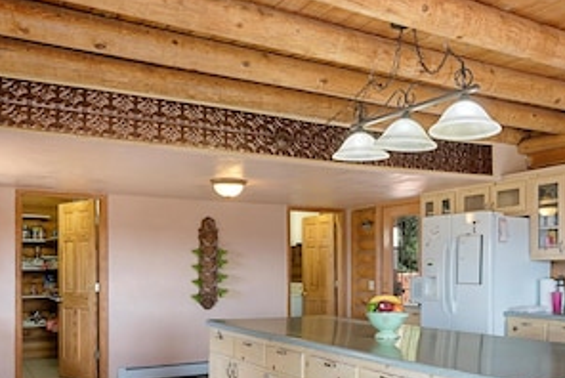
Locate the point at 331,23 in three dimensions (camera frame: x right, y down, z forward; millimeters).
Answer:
(278, -878, 3631)

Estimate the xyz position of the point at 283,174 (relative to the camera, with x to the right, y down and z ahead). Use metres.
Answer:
(0.03, -0.11, 5.80)

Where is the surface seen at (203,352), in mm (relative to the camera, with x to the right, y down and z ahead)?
(-916, 1938, 7747)

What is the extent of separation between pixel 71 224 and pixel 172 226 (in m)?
1.12

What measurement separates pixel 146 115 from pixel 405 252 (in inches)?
169

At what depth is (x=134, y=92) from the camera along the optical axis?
4.20 metres

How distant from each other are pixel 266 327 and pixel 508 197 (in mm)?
2948

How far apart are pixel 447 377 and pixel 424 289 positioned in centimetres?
384

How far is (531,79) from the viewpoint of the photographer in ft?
14.1

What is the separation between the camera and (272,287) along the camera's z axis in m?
8.26

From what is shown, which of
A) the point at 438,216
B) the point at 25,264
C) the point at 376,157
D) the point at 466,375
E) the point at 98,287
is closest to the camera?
the point at 466,375

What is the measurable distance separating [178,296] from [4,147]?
3.38 metres

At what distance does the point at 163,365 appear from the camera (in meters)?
7.50

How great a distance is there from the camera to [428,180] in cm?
605

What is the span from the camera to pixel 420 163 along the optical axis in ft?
17.9

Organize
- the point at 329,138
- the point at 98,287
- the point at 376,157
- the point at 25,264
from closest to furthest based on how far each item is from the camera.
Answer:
the point at 376,157, the point at 329,138, the point at 98,287, the point at 25,264

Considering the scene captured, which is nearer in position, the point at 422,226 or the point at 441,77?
the point at 441,77

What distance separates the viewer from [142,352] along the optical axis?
24.4 ft

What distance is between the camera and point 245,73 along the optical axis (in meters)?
3.98

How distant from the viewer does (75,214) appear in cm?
775

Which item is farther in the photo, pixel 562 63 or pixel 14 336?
pixel 14 336

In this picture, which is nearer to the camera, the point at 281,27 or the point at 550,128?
the point at 281,27

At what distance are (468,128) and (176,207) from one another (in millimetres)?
5267
